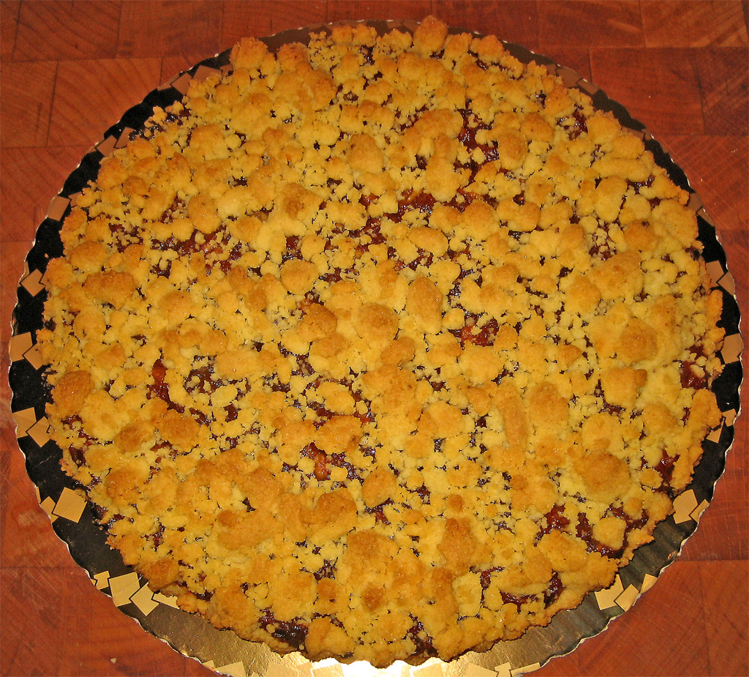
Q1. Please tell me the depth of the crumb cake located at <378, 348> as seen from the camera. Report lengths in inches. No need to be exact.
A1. 13 in

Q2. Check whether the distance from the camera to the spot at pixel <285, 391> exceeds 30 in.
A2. no

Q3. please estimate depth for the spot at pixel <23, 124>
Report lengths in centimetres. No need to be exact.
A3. 40 cm

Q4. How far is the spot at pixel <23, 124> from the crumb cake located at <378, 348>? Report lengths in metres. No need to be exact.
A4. 0.22 m

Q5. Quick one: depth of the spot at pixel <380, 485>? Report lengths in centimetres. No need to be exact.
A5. 32 cm

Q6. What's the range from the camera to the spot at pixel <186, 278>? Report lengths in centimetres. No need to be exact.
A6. 34 cm

